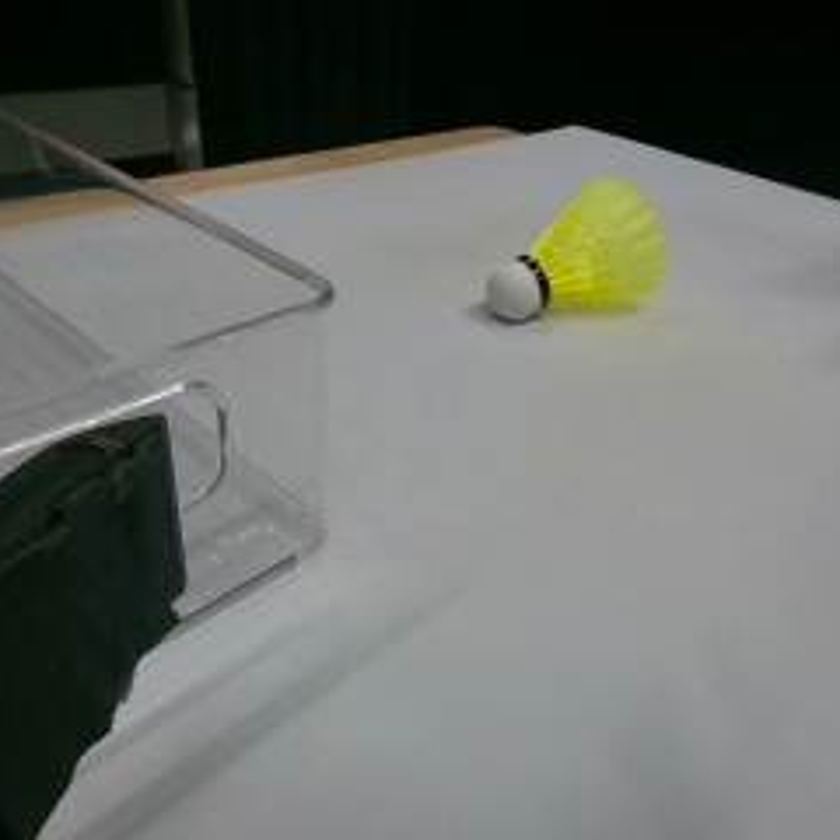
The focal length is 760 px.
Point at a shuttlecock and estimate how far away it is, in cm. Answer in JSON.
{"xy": [593, 267], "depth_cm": 35.7}
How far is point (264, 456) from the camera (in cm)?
18.3
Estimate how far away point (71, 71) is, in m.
1.511
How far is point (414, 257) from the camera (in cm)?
41.2
